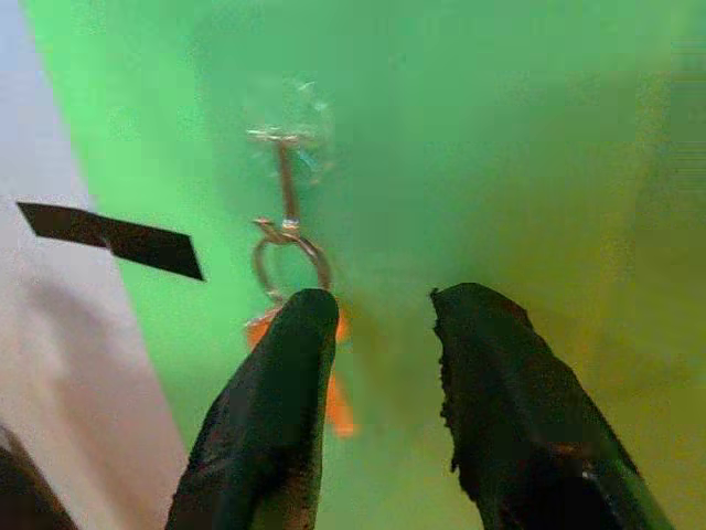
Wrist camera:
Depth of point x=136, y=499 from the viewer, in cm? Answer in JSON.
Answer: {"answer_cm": 33.5}
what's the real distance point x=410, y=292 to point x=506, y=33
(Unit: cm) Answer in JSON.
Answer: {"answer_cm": 5.6}
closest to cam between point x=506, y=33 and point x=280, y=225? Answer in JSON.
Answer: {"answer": "point x=506, y=33"}
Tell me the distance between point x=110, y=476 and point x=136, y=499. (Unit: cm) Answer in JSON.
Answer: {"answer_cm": 2.7}
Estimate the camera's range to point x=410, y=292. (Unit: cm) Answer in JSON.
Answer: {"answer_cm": 10.6}
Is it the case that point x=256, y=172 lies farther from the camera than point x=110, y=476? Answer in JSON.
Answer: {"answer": false}
